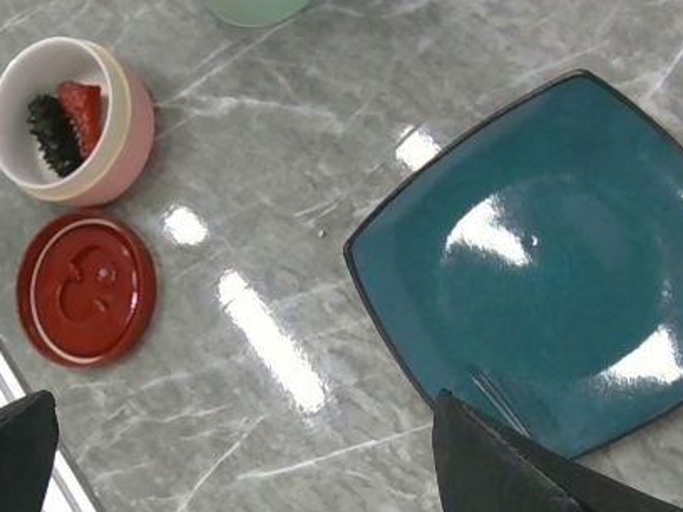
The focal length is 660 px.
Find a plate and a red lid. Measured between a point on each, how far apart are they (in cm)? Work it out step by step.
Plate: pixel (536, 281), depth ≈ 36.8 cm
Red lid: pixel (86, 280), depth ≈ 50.2 cm
Difference across the image ≈ 28.8 cm
Depth difference = 50.2 - 36.8 = 13.4 cm
Total distance = sqrt(difference across the image^2 + depth difference^2) = sqrt(28.8^2 + 13.4^2) = 31.8 cm
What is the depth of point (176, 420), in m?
0.470
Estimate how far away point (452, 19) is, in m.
0.410
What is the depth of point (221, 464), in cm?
45.5
